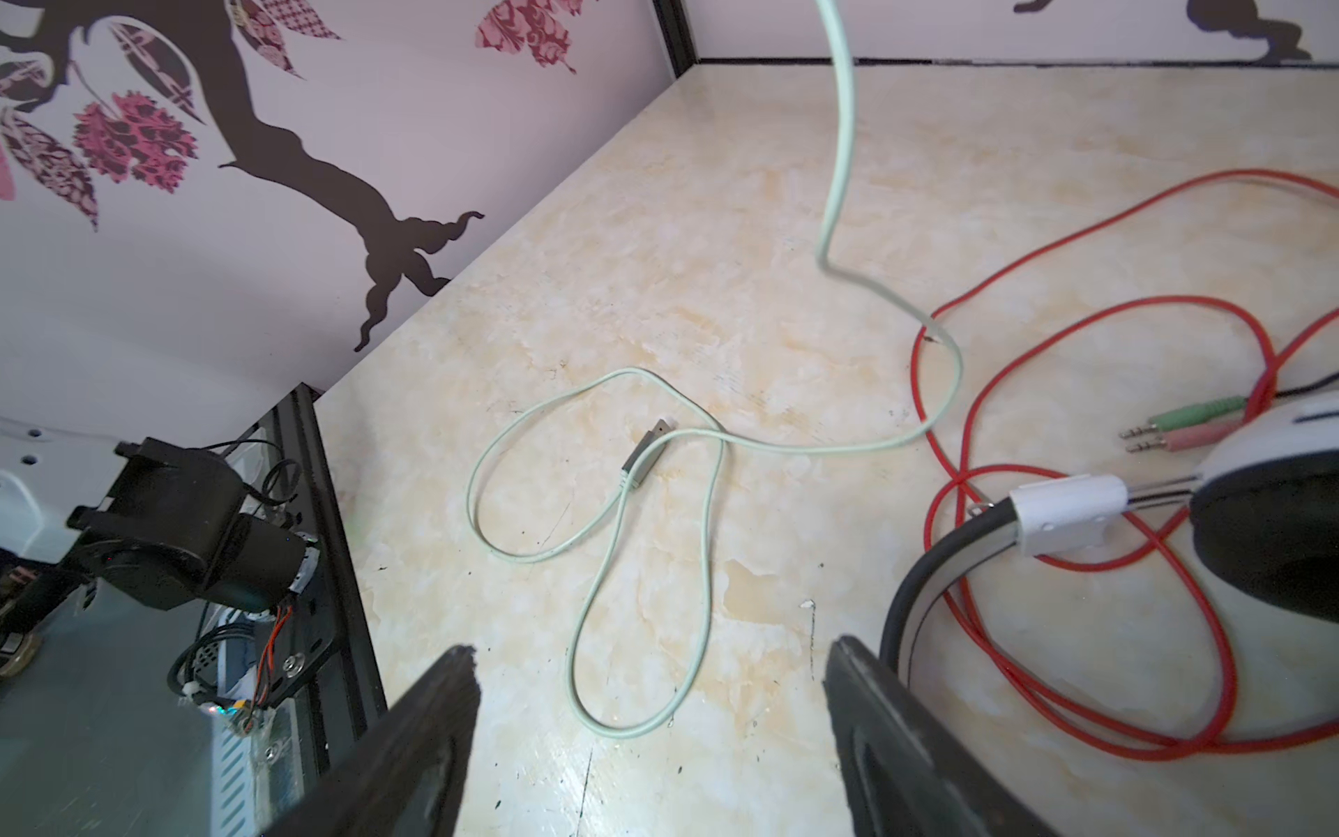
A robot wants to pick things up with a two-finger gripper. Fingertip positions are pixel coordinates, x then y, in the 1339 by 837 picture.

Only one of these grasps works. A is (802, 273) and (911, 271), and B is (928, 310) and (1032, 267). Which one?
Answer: A

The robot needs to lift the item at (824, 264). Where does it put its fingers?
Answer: [[872, 269], [877, 331]]

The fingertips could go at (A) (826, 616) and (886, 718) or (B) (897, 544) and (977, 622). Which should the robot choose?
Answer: B

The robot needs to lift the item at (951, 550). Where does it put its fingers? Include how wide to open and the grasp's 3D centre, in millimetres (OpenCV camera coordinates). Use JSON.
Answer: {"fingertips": [[933, 523], [991, 588]], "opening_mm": 32, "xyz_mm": [141, 67, 213]}

